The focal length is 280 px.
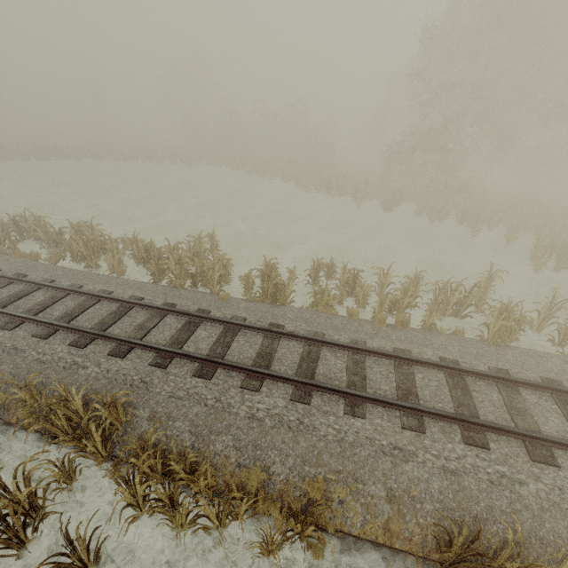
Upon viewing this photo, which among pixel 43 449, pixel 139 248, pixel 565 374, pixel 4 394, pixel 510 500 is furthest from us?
pixel 139 248

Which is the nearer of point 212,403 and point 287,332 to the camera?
point 212,403

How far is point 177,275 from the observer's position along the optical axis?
36.3 feet

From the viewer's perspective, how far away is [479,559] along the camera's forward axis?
469cm

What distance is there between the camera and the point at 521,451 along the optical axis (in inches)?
226

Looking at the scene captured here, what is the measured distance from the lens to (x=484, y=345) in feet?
28.3

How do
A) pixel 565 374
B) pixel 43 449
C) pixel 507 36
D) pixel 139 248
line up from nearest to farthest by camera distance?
pixel 43 449
pixel 565 374
pixel 139 248
pixel 507 36

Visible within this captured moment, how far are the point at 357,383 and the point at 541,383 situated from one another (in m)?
4.52

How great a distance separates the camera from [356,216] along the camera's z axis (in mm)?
21281

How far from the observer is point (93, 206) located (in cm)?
2155

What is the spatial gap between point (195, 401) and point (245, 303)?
4.04m

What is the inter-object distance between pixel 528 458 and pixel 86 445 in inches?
341

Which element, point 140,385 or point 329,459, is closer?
point 329,459

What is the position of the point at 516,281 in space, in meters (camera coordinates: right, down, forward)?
(11.26, -0.11, 13.77)

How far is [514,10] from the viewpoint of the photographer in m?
16.2

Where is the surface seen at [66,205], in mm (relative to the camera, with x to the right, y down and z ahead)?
(-16447, -5929, 21438)

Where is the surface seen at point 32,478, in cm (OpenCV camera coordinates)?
(-522, 404, 589)

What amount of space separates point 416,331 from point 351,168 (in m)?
30.2

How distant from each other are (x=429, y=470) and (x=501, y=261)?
47.5 ft

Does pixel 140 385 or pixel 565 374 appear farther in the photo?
pixel 565 374

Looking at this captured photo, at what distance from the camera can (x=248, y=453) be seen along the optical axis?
5645 millimetres

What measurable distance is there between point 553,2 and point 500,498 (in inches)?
1021
